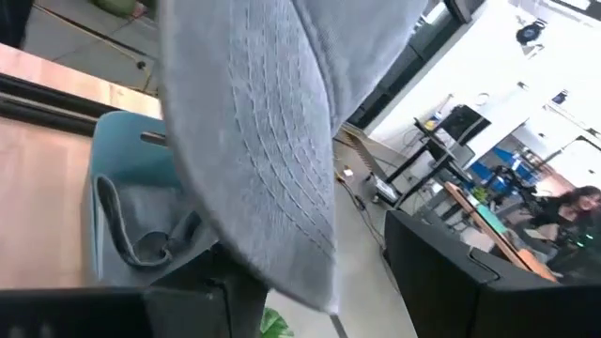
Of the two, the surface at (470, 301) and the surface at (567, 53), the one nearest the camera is the surface at (470, 301).
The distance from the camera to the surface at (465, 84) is four thousand nine hundred seventy-three millimetres.
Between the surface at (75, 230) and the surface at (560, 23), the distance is five thousand nine hundred thirty millimetres.
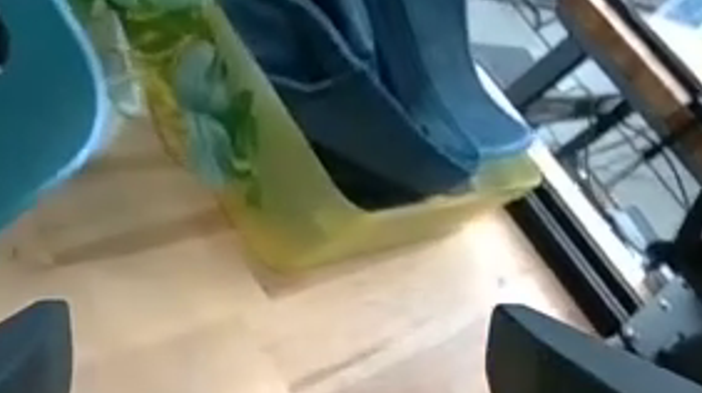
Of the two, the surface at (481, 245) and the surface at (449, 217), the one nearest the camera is the surface at (449, 217).
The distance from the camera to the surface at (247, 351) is three hundred eighty millimetres.
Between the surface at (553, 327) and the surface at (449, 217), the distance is four hundred sixteen millimetres.
